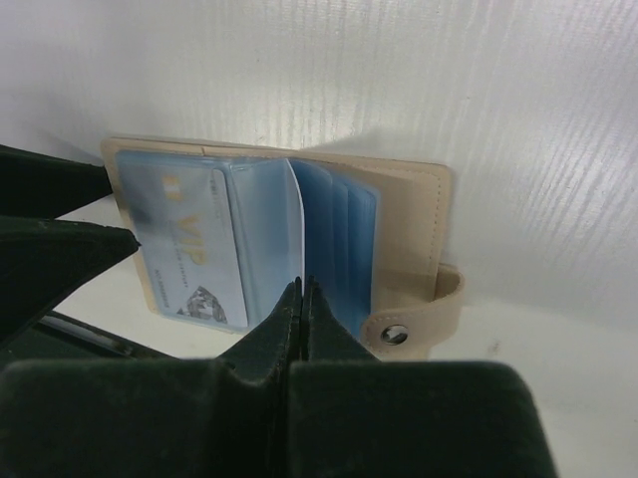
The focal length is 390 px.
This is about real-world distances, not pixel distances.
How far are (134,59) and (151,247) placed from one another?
89 mm

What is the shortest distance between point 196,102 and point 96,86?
5.2cm

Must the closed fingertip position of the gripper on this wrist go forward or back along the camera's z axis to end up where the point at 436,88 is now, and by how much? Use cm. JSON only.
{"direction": "back", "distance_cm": 2.3}

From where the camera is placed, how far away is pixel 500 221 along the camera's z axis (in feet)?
0.46

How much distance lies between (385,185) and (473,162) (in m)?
0.03

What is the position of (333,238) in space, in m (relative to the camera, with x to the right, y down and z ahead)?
(0.005, -0.001, 0.157)

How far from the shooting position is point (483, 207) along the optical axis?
139 mm

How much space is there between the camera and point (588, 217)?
0.421 ft

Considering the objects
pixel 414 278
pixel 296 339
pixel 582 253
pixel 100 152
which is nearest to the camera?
pixel 296 339

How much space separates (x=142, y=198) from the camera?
0.19 meters

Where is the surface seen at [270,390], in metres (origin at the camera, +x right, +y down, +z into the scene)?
(-0.006, 0.018, 0.047)

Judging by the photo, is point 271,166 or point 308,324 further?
point 271,166

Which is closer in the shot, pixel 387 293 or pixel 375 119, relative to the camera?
pixel 375 119

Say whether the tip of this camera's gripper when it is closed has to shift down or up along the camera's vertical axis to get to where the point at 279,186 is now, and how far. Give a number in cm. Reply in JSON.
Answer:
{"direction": "up", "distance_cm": 4.2}

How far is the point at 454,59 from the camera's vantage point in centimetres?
12.1

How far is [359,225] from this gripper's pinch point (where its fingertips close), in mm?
33

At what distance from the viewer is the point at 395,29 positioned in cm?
12.2

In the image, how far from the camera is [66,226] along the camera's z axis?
0.490 feet

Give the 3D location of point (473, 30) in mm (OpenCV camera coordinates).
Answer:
(45, -63, 115)

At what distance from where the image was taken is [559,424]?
6.75 inches

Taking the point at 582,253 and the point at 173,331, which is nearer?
the point at 582,253

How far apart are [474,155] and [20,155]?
18.5 centimetres

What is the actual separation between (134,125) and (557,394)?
21.9cm

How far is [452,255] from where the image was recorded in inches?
5.95

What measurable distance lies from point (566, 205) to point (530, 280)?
0.102 ft

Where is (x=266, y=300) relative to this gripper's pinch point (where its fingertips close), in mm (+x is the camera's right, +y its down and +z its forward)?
(-20, 9, 38)

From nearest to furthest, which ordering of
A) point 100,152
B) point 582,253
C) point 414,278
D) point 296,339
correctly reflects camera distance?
point 296,339 < point 582,253 < point 414,278 < point 100,152
